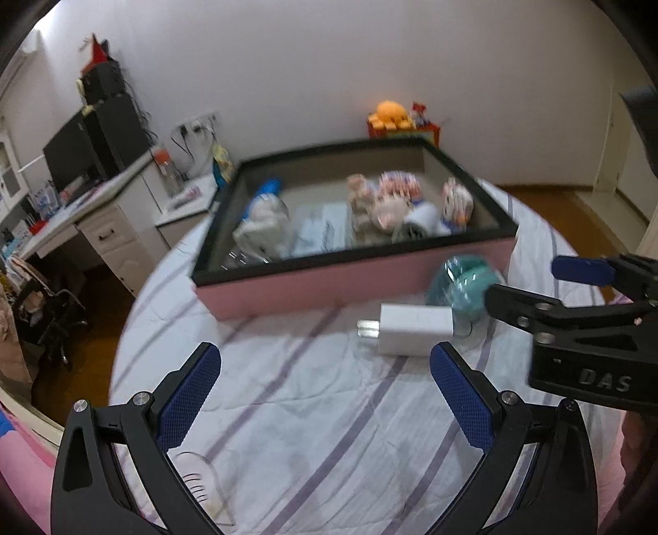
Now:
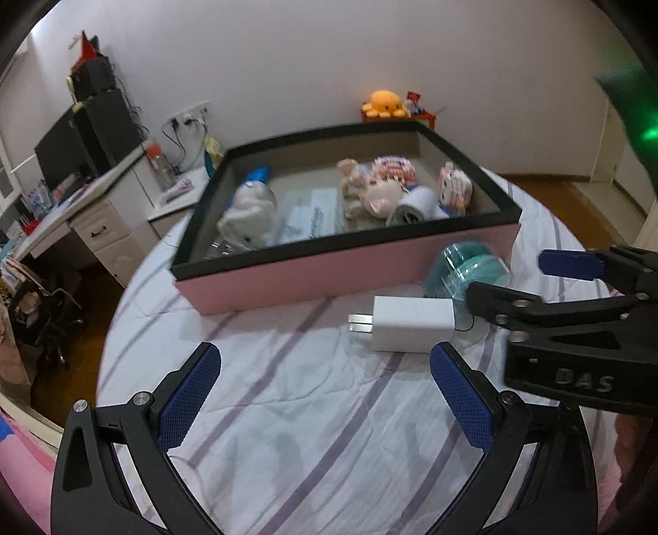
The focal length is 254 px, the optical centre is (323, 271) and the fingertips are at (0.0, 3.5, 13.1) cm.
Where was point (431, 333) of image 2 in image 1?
[432, 338]
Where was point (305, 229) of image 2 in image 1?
[317, 242]
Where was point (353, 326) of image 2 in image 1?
[361, 331]
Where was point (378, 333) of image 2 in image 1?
[384, 338]
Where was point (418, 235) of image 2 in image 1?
[422, 248]
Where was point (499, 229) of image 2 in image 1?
[497, 243]
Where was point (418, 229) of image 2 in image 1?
[422, 244]
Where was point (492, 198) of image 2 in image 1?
[492, 213]
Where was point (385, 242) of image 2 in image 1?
[391, 255]
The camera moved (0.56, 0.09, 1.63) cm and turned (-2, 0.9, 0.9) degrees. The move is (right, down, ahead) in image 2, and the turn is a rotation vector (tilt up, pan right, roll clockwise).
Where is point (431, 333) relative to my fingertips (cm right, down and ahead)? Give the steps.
Match in image 1: (432, 338)
Lens distortion: small
Corrected for the turn = (432, 338) rotated by (2, -0.9, -0.9) degrees = (427, 327)
Disparity in y = 327 - 333 = -6 px, too small to triangulate
Estimated depth ~ 13.4 cm
Right of the camera ~ 6.3 cm
Down from the camera ~ 3.6 cm
Offset = (right, down, depth) - fingertips = (6.3, 3.6, 13.4) - (0.0, 3.5, 13.1) = (6.3, 0.1, 0.3) cm
Between the fingers? no
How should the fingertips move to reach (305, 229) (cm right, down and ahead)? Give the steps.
Match in image 1: (317, 242)
Lens distortion: small
Corrected for the turn = (317, 242) rotated by (2, -0.9, -0.9) degrees = (312, 233)
Disparity in x = 312 - 305 = 7 px, too small to triangulate
Estimated depth ~ 19.9 cm
Right of the camera = (x - centre x) * depth / focal length = (305 - 323) * 19.9 / 254 = -1.4 cm
Down from the camera = (y - centre y) * depth / focal length = (229 - 271) * 19.9 / 254 = -3.3 cm
Offset = (right, down, depth) - fingertips = (-1.4, -3.3, 19.9) - (0.0, 3.5, 13.1) = (-1.4, -6.8, 6.8) cm
Between the fingers? no
